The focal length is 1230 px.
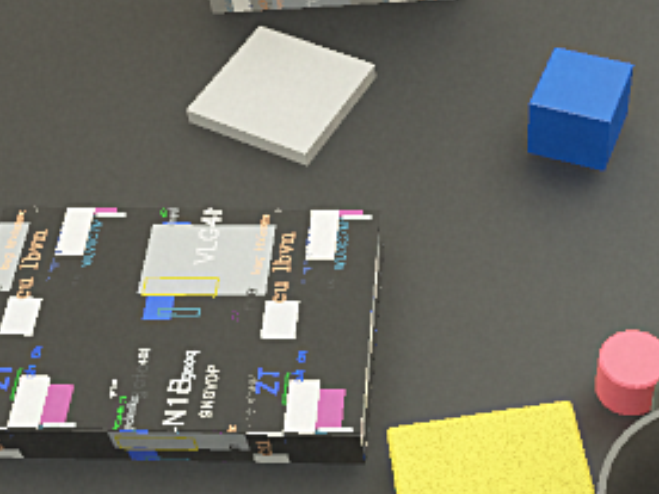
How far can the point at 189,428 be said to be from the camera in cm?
57.4

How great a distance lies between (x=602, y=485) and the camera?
45.2 centimetres

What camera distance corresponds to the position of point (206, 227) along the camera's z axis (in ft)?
2.142

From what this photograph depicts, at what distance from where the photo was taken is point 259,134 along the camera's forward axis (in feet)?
2.354

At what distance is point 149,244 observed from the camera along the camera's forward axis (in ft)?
2.131
